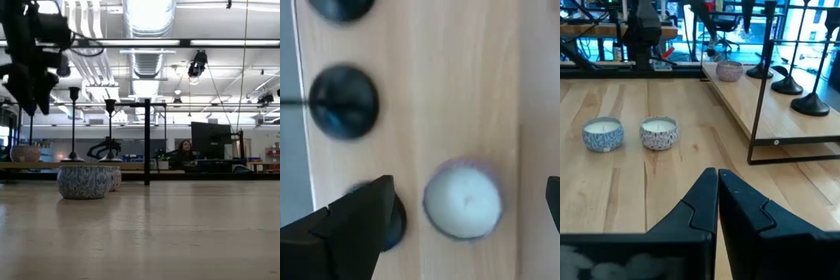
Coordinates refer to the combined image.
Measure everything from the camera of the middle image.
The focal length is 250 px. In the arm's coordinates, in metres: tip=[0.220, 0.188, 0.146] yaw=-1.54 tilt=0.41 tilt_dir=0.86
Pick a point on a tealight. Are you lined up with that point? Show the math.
Tealight: pixel (463, 199)
Where the gripper would land: (496, 159)
Gap right in the image ≈ -0.023 m
Gap up in the image ≈ -0.030 m
Image right, in the arm's axes = (cos(yaw), sin(yaw)) = (cos(-1.54), sin(-1.54)) = (0.031, -1.000)
Image up, in the arm's axes = (-sin(yaw), cos(yaw)) = (1.000, 0.031)
Move = gap right × image right + gap up × image up = -0.023 × (0.031, -1.000) + (-0.030) × (1.000, 0.031) = (-0.031, 0.022) m
Goal = tip + move = (0.220, 0.188) + (-0.031, 0.022) = (0.189, 0.210) m
Distance to move = √((-0.031)² + 0.022²) = 0.038 m
Lined up (within 0.02 m)? 0.038 ≥ 0.02, so no
